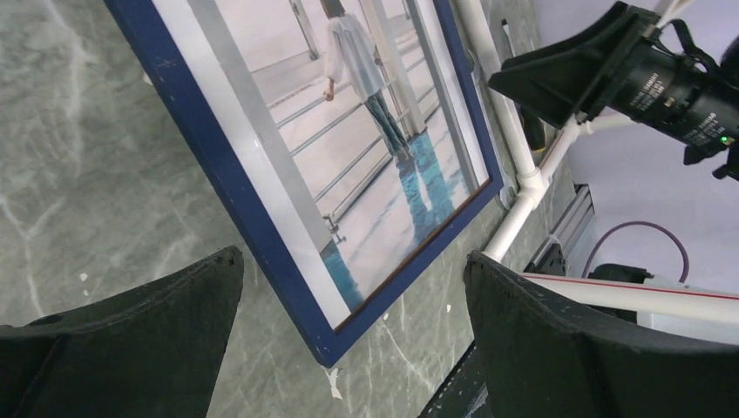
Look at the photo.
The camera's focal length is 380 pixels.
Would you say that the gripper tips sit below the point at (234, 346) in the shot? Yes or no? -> no
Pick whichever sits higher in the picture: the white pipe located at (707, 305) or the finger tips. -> the finger tips
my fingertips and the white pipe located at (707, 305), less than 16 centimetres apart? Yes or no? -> no
